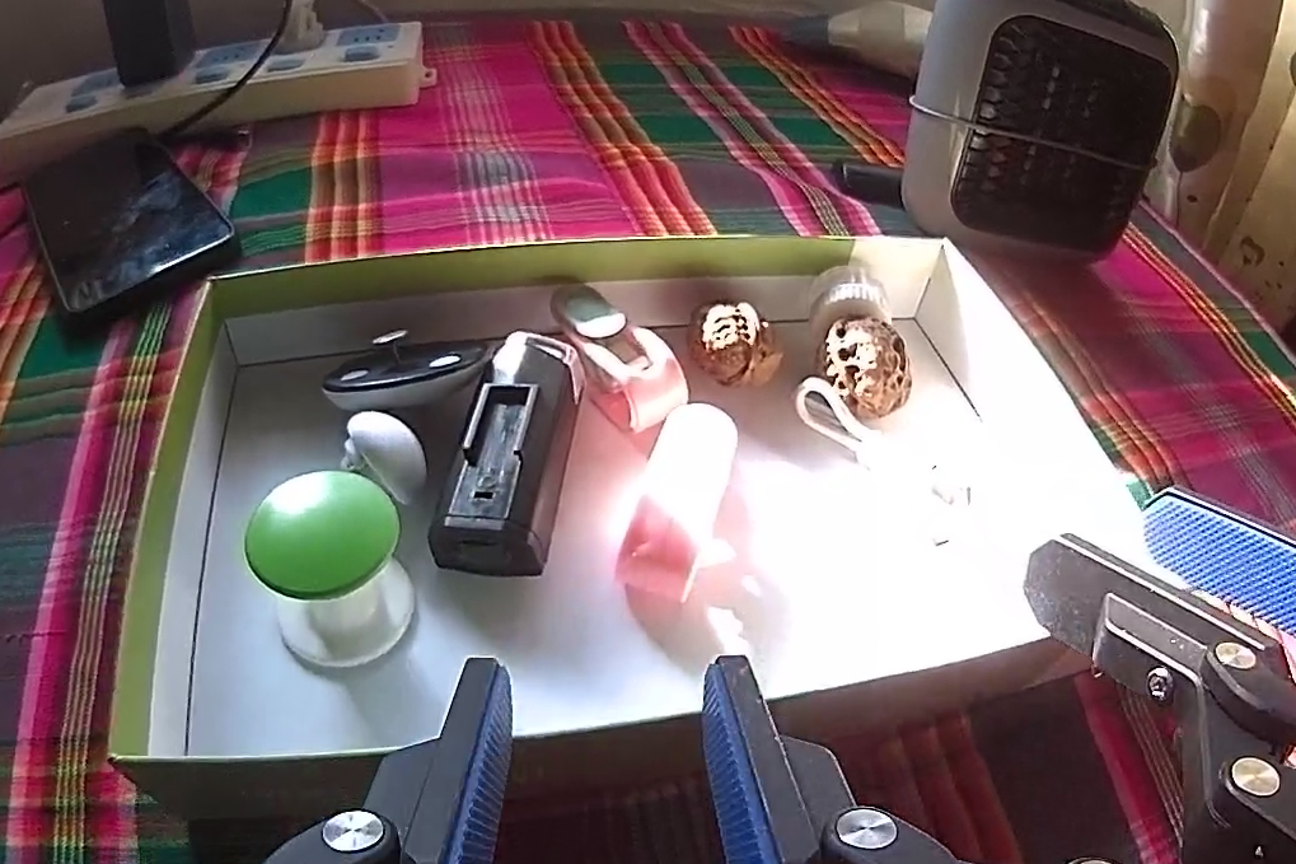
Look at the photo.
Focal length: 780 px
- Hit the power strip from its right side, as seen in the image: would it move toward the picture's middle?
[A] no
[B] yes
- [A] no
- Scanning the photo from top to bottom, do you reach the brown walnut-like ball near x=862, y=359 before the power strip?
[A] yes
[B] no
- [B] no
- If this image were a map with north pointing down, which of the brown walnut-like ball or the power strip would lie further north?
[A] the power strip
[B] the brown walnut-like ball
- [B] the brown walnut-like ball
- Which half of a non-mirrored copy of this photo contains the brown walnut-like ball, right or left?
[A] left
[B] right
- [B] right
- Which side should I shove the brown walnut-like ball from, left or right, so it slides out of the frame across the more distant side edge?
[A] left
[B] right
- [B] right
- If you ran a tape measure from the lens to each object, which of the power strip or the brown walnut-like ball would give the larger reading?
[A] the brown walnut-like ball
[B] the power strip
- [B] the power strip
